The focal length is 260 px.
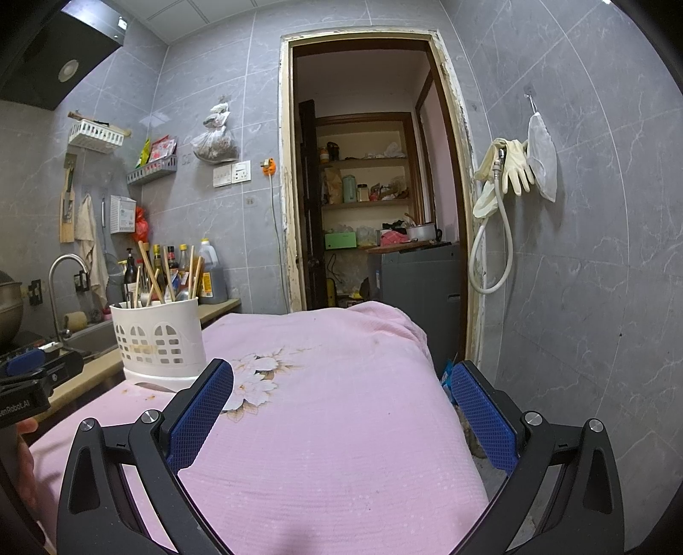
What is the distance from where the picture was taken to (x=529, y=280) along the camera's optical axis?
715 millimetres

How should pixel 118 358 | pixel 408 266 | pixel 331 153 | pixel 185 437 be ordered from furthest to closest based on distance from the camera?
1. pixel 331 153
2. pixel 408 266
3. pixel 118 358
4. pixel 185 437

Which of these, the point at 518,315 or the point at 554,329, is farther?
the point at 518,315

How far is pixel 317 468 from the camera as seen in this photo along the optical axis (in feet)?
0.594

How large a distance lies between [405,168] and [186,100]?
5.999ft

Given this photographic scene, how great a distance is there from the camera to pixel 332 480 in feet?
0.546

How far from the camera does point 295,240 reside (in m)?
0.968

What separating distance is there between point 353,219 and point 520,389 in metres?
1.849

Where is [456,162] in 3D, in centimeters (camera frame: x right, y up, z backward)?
(49.2, 51.1, -93.0)

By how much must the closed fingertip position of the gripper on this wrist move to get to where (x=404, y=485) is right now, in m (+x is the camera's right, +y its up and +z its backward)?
(0.049, -0.116, -0.022)

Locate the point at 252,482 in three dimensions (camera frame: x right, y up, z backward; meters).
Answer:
(-0.071, -0.161, -0.161)

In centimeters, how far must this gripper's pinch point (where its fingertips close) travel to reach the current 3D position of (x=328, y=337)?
37.7

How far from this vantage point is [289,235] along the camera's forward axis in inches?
37.68

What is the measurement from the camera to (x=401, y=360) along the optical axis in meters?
0.365

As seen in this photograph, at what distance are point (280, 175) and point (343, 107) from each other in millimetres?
1574

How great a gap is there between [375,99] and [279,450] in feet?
8.275

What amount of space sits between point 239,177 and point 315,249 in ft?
3.072

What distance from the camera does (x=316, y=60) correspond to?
55.84 inches

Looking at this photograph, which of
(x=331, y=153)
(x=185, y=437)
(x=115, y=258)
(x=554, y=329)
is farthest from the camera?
(x=331, y=153)

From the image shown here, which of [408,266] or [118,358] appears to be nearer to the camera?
[118,358]

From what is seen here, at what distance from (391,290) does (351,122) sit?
5.340 feet

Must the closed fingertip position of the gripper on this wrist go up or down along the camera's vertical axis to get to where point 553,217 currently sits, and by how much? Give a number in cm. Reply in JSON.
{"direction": "up", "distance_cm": 23.0}

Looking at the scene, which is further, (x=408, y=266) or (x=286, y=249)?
(x=408, y=266)

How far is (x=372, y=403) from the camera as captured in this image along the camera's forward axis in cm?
27.4

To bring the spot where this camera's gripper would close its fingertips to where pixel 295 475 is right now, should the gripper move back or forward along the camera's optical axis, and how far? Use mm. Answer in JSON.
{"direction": "forward", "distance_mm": 43}

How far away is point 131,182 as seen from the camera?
0.853 metres

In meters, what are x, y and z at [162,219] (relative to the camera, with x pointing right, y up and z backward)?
(-0.801, 0.298, -0.975)
